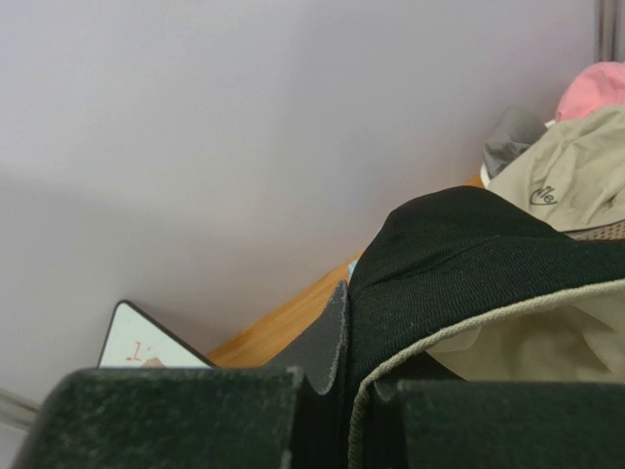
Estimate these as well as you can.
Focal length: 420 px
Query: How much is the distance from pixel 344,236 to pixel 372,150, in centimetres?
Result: 16.9cm.
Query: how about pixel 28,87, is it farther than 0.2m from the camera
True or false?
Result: True.
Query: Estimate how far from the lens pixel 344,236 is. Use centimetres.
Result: 78.5cm.
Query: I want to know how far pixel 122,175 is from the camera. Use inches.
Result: 23.5in.
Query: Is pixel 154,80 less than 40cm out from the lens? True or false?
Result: False.
